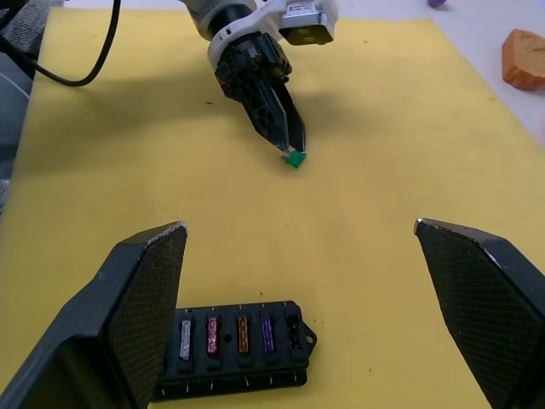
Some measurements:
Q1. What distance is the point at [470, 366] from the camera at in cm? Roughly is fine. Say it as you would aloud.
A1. eight centimetres

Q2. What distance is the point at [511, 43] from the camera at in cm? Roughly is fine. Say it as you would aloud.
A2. fifty-three centimetres

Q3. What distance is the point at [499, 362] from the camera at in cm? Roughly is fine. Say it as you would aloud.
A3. seven centimetres

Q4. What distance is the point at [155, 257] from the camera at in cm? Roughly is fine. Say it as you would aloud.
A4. eight centimetres

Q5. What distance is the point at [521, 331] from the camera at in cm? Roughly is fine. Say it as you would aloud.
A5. six centimetres

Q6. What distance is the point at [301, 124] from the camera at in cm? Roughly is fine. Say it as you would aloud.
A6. thirty-two centimetres

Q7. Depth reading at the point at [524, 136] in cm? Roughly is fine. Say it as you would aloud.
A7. forty centimetres

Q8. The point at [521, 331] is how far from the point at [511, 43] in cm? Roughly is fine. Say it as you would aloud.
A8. sixty-four centimetres

